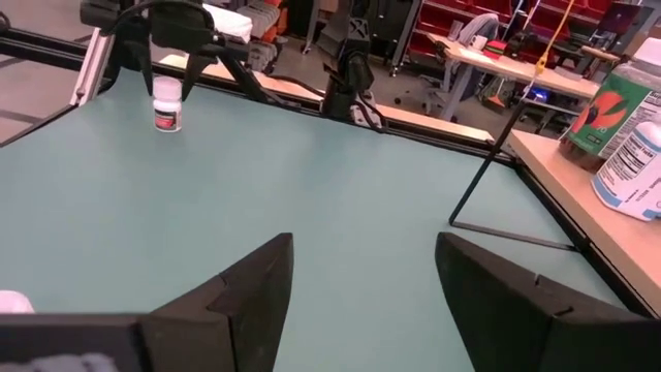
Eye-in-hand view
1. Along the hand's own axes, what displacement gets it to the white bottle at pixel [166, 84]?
Left 223 mm, up 31 mm, forward 347 mm
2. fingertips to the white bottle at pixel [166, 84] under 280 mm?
No
